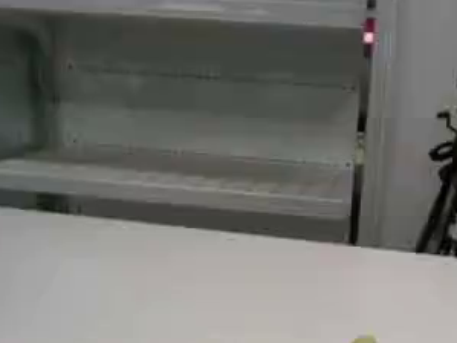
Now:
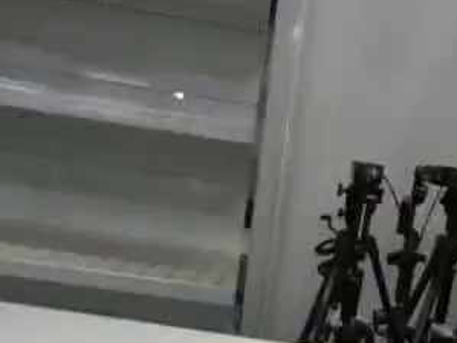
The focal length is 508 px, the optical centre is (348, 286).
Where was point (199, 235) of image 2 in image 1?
[302, 147]
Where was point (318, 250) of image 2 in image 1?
[433, 155]
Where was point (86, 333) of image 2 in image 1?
[202, 250]
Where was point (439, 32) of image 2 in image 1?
out of view
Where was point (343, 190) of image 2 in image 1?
out of view
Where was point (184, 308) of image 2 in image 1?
[291, 227]
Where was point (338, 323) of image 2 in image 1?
out of view
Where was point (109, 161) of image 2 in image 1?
[204, 72]
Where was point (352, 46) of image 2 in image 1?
out of view
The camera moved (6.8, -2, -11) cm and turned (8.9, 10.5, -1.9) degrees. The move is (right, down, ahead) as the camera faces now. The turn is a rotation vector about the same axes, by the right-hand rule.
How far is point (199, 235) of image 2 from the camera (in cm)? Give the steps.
Same point in image 1: (302, 147)
Lens distortion: small
Corrected for the turn = (302, 147) rotated by (-8.9, -10.5, 1.9) degrees = (212, 223)
Disparity in x = 212 - 199 = 13 px
Pixels from centre = 212 - 348 = -136 px
Depth = (focal length * move right - pixels from centre * move ahead) / disparity = (508 * 6.8 - (-136) * (-11)) / 13 = (3454.4 - 1496) / 13 = 1958.4 / 13 = 150.6 cm
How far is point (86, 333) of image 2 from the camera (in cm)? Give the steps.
Same point in image 1: (202, 250)
Lens distortion: small
Corrected for the turn = (202, 250) rotated by (-8.9, -10.5, 1.9) degrees = (94, 323)
Disparity in y = 323 - 333 = -10 px
Pixels from centre = 323 - 286 = 37 px
Depth = (focal length * move down - pixels from centre * move ahead) / disparity = (508 * (-2) - 37 * (-11)) / (-10) = (-1016 - (-407)) / (-10) = -609 / (-10) = 60.9 cm
